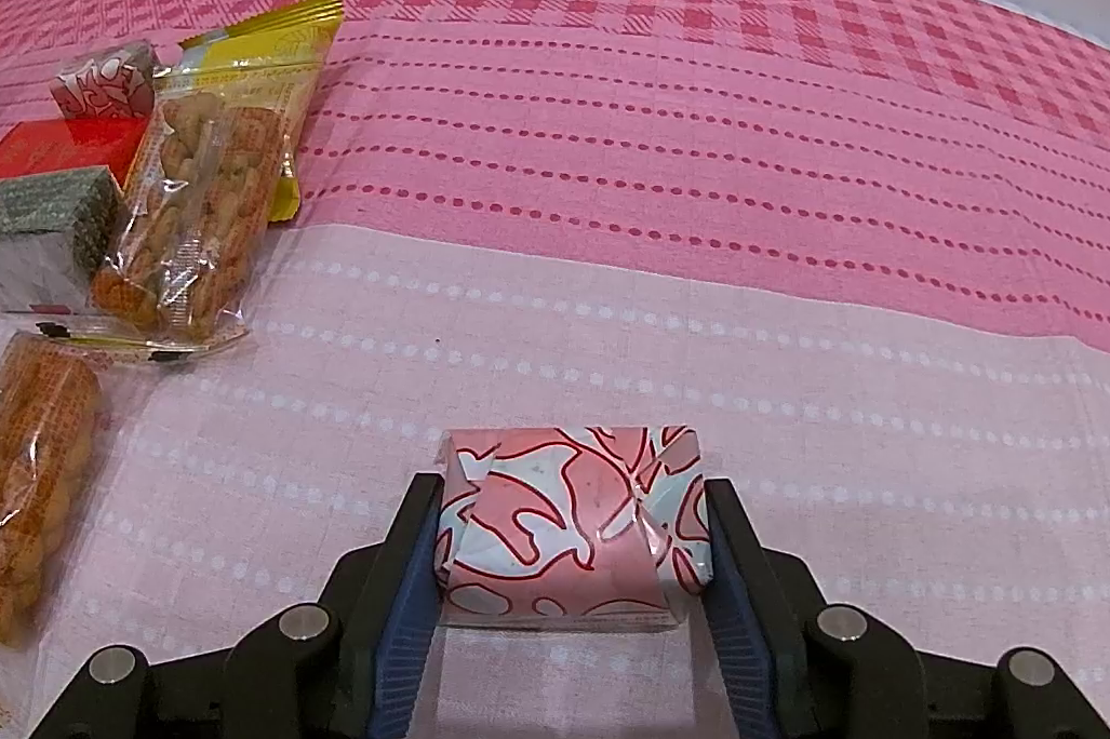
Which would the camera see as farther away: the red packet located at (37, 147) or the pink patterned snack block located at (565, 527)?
The red packet
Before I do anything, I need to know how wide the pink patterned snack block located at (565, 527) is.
0.043 m
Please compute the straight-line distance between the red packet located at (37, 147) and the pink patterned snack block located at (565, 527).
0.245 m
